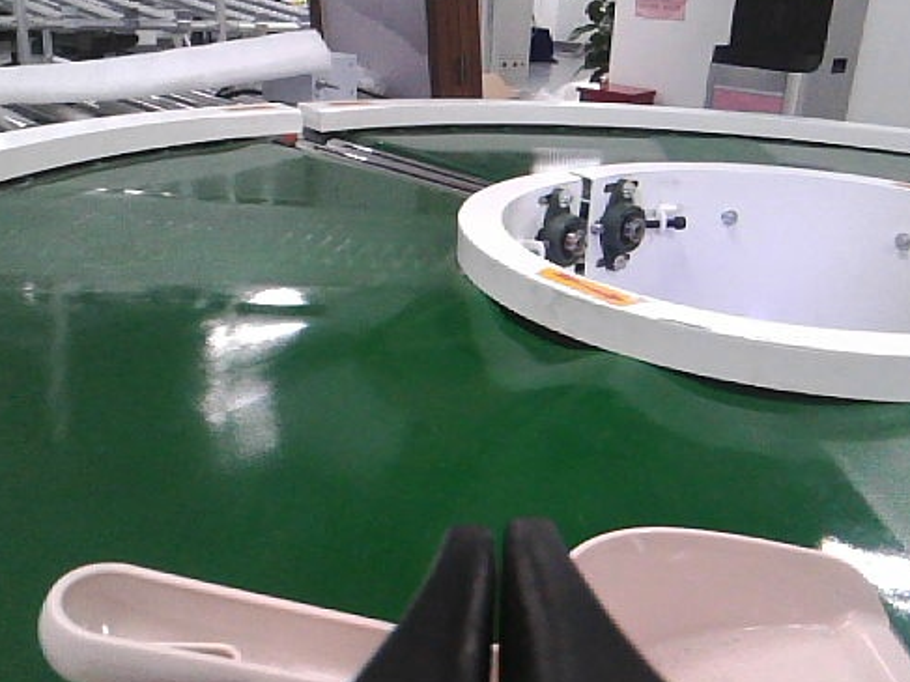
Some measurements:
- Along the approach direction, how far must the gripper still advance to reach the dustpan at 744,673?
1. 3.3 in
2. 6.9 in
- 2.
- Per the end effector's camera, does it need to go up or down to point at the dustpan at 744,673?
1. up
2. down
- 2.
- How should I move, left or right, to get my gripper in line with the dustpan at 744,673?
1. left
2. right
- 2.
